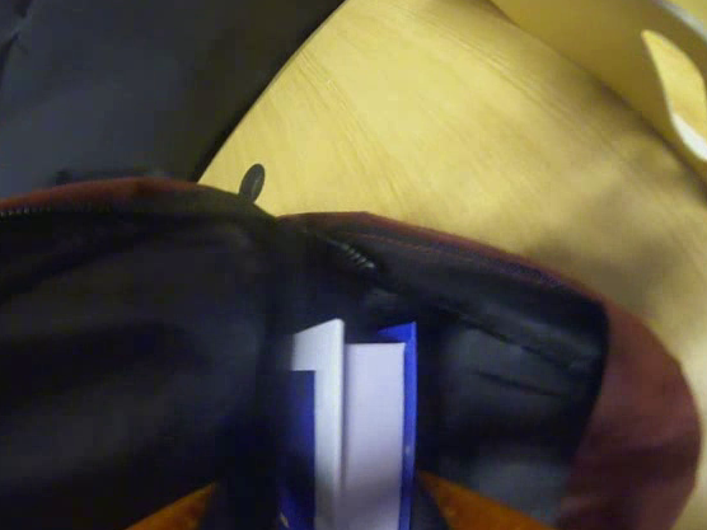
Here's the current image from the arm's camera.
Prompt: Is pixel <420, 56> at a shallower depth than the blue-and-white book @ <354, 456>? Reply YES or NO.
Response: NO.

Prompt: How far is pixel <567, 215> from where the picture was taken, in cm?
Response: 20.5 cm.

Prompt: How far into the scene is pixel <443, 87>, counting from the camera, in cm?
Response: 28.1 cm.

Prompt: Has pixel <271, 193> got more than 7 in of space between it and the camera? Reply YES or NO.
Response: YES.

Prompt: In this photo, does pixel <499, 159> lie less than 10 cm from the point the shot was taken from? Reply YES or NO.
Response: NO.

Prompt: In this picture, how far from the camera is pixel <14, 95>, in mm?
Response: 280 mm.

